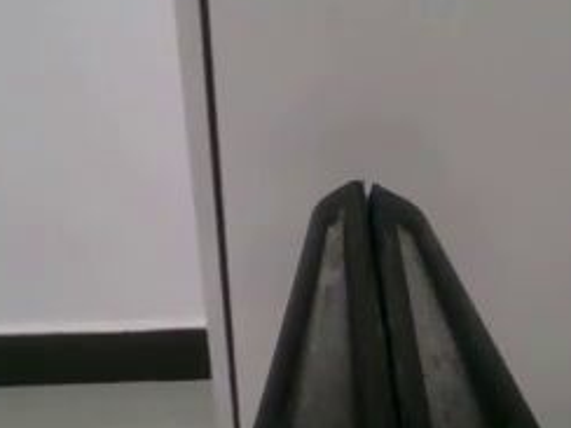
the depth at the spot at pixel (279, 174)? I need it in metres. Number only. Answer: 0.331
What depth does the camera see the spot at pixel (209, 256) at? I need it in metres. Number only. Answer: 0.350
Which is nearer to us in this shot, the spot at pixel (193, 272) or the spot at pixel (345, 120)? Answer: spot at pixel (345, 120)
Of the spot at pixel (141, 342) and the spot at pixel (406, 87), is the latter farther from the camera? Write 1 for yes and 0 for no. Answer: 0
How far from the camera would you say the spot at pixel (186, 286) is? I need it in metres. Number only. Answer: 0.757
